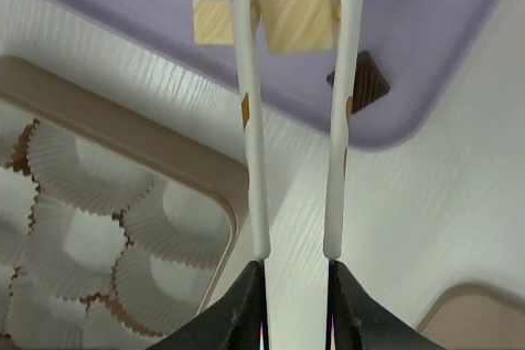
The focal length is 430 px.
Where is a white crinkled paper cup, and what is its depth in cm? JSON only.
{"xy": [92, 179], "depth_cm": 27.6}
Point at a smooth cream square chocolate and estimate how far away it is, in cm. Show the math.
Location: (296, 0)
Edge pixels: (262, 18), (333, 7)
Size in the image = sqrt((333 - 262)^2 + (18 - 7)^2) = 72 px
True size ≈ 2.2 cm
Depth = focal length * true size / size in the image = 430 * 2.2 / 72 = 13.1 cm
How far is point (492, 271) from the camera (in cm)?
29.0
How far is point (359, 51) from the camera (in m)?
0.241
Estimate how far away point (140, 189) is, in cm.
25.8
